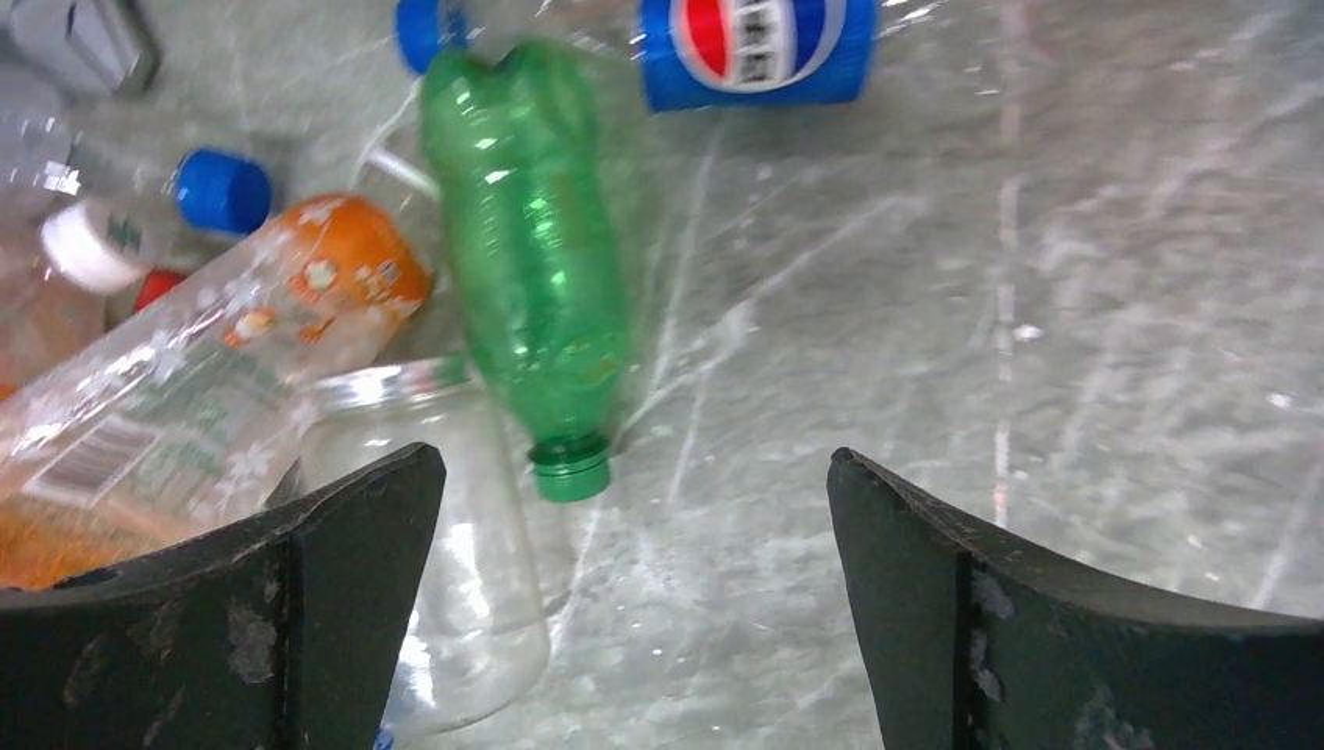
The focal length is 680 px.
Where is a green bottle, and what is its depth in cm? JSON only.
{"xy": [512, 110], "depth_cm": 21.0}
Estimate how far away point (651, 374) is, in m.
0.284
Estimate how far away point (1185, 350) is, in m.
0.279
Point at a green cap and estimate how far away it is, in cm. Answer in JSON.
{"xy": [572, 467], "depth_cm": 25.0}
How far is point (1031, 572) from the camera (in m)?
0.079
